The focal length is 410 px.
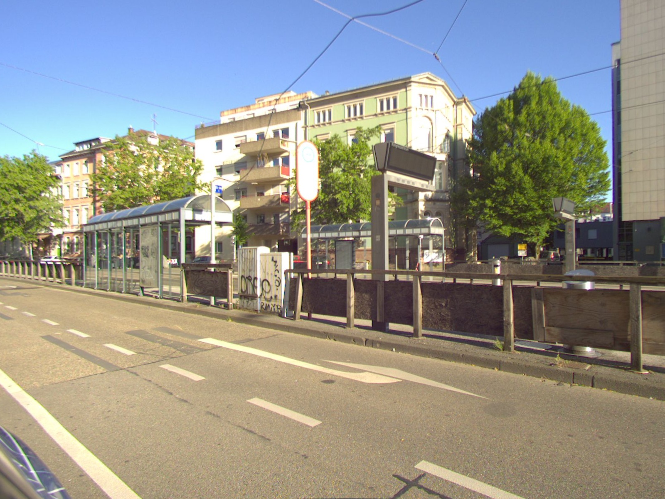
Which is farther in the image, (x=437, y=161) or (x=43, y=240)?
(x=43, y=240)

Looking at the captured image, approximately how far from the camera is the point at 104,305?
12.5 m

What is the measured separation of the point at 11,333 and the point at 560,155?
1179 inches

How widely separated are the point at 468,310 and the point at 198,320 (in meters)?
6.14

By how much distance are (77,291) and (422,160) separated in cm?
1457

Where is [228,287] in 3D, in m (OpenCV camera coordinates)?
(-2.40, 0.86, 9.78)

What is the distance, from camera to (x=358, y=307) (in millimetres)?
7328

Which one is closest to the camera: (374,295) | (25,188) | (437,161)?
(374,295)

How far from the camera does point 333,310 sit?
7780 millimetres

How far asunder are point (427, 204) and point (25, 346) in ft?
99.9

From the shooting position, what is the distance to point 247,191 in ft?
146

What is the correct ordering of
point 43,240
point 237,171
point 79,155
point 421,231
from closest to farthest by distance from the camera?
1. point 421,231
2. point 237,171
3. point 79,155
4. point 43,240

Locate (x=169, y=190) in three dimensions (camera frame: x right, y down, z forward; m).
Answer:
(-17.06, -6.01, 44.40)

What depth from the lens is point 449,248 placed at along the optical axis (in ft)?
113

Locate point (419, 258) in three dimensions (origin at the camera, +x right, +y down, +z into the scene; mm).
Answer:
(4263, 429, 19988)

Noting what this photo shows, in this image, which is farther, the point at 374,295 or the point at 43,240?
the point at 43,240

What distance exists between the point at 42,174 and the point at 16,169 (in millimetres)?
5136

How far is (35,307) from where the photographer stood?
12.5 m

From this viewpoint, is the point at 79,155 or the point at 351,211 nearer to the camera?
the point at 351,211

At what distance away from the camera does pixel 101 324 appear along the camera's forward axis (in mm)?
9145

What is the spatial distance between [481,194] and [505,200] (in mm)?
4710

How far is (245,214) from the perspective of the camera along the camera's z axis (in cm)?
4450

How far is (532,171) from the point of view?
2772 centimetres
